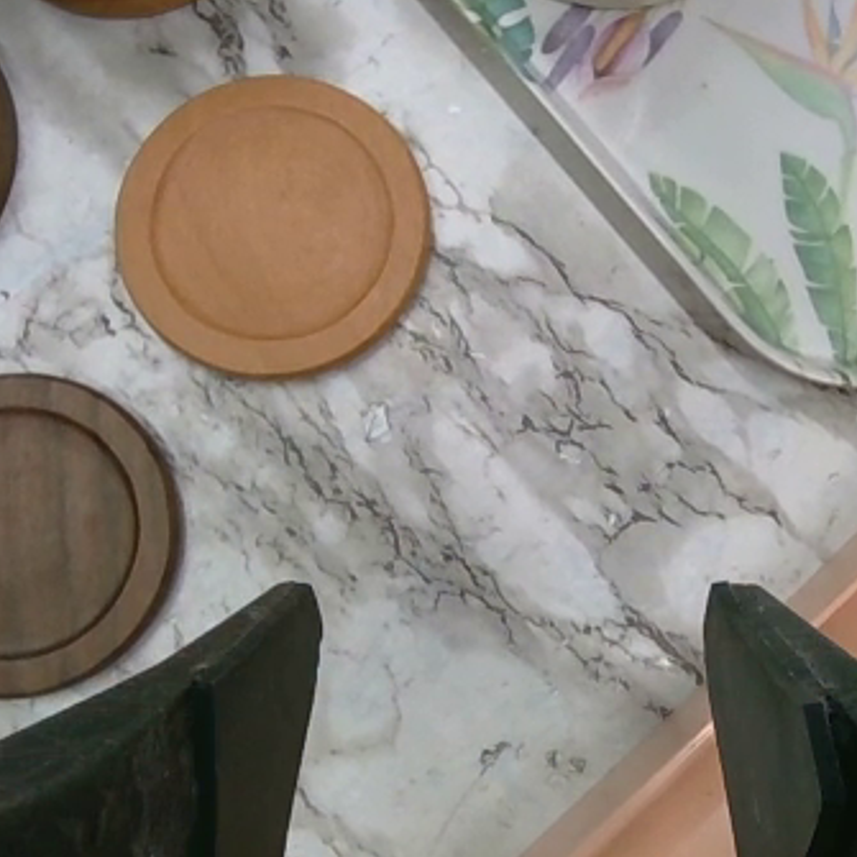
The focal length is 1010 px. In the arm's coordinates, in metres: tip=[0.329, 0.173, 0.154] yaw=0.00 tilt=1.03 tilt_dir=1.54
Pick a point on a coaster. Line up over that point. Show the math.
Coaster: at (16, 510)
Going straight down, the gripper lands at: (502, 613)
Gap right in the picture ~ -0.134 m
Gap up in the picture ~ 0.029 m
Picture right, in the arm's axes = (cos(yaw), sin(yaw)) = (cos(0.00), sin(0.00)) = (1.000, 0.000)
Picture up, in the arm's axes = (-sin(yaw), cos(yaw)) = (0.000, 1.000)
Move = gap right * picture right + gap up * picture up = -0.134 * (1.000, 0.000) + 0.029 * (0.000, 1.000) = (-0.134, 0.029) m
Goal = tip + move = (0.329, 0.173) + (-0.134, 0.029) = (0.195, 0.202) m
Distance to move = sqrt((-0.134)**2 + 0.029**2) = 0.137 m
Lined up already (within 0.02 m)? 0.137 >= 0.02, so no
